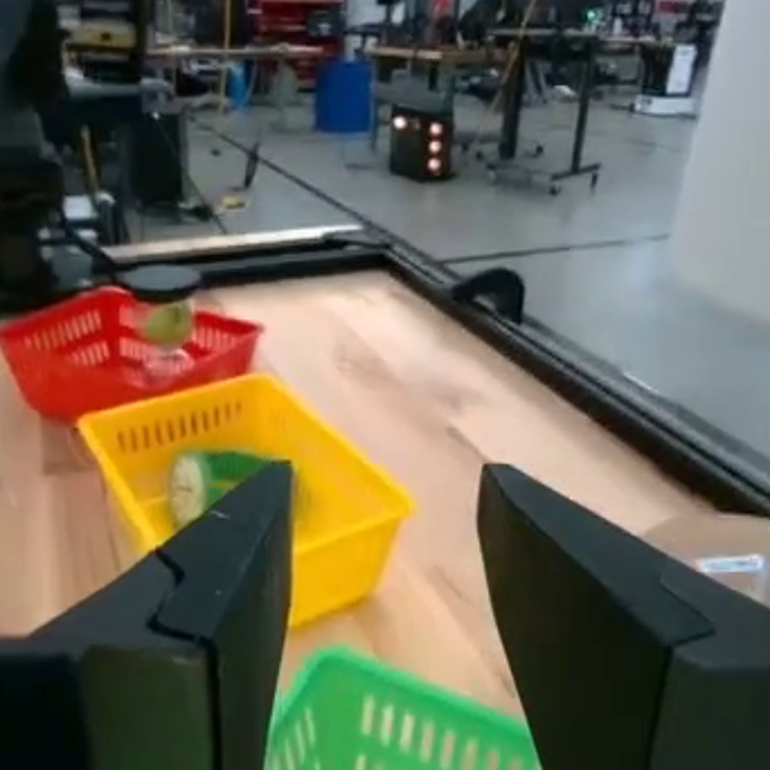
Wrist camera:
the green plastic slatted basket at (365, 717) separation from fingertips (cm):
16.6
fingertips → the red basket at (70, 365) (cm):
38.1
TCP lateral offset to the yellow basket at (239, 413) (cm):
left by 5.8
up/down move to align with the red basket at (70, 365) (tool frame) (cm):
down by 10.0
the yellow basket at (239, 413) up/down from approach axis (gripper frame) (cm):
down by 11.7
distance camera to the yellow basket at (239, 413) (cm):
42.8
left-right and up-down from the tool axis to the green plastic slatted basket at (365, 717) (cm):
right by 0.5; down by 13.8
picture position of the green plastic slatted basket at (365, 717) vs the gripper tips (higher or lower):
lower
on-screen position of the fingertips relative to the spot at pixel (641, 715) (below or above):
above
